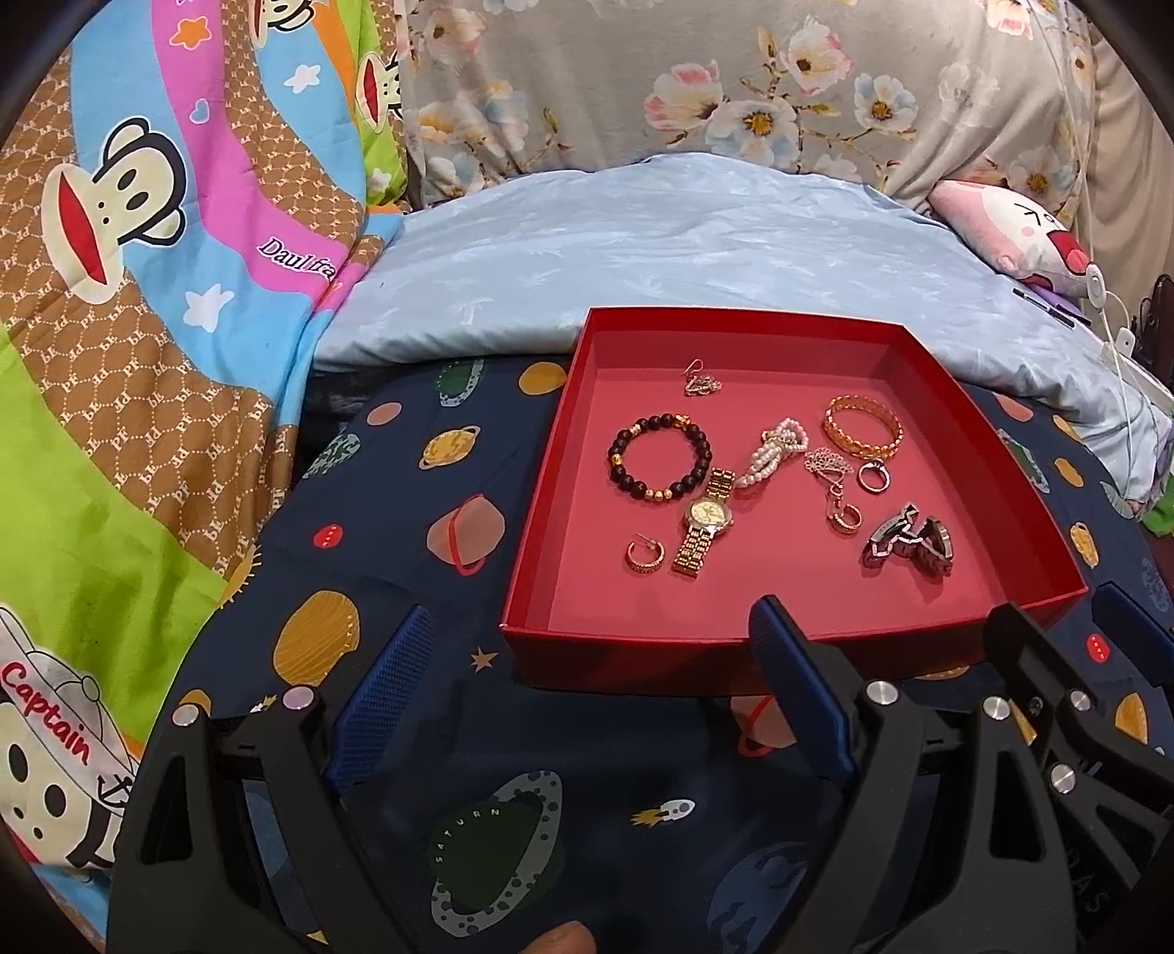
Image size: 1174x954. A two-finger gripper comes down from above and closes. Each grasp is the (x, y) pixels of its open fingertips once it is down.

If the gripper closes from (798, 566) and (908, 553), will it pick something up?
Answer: No

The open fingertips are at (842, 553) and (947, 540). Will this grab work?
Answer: Yes

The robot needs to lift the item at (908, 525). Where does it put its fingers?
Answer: [[832, 542], [959, 547]]

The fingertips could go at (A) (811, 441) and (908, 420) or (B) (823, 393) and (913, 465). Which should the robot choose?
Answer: B

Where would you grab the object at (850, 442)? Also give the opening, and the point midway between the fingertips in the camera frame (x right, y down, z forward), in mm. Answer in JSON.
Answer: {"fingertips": [[826, 396], [903, 467]], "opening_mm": 78, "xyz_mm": [177, -31, 250]}

